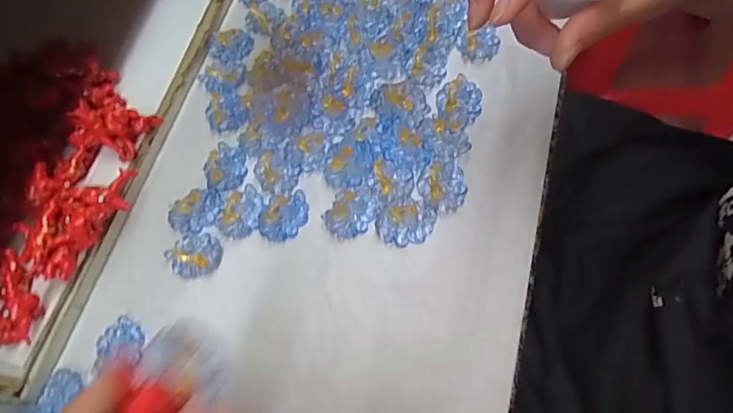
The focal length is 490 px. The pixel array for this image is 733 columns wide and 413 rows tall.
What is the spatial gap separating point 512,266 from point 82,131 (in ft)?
0.998

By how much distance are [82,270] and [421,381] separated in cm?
23.3

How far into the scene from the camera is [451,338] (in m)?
0.287

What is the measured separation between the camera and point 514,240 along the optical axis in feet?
1.005

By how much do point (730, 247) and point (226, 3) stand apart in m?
0.394

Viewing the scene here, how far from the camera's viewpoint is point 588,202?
0.402 m

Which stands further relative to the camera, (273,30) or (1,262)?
(273,30)

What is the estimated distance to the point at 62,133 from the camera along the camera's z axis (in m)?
0.351

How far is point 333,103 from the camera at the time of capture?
13.92 inches

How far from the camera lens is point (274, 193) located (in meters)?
0.340

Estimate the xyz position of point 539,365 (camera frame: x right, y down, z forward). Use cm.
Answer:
(12.4, 11.4, 35.5)

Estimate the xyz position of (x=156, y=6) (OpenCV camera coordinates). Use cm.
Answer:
(-28.4, -27.0, 66.7)

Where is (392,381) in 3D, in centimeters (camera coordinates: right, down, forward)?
(1.5, 10.0, 28.3)

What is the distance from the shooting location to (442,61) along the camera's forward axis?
1.190 feet

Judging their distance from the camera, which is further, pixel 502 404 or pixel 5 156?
pixel 5 156

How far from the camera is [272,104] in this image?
0.365m

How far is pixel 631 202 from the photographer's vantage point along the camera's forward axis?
0.391 m

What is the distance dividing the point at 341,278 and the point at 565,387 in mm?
174

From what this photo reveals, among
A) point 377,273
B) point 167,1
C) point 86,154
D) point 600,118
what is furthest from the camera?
point 167,1

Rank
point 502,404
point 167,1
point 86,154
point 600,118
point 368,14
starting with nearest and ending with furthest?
1. point 502,404
2. point 86,154
3. point 368,14
4. point 600,118
5. point 167,1

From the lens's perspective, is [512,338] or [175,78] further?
[175,78]

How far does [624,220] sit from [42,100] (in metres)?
0.440

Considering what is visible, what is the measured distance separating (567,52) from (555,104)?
0.116m
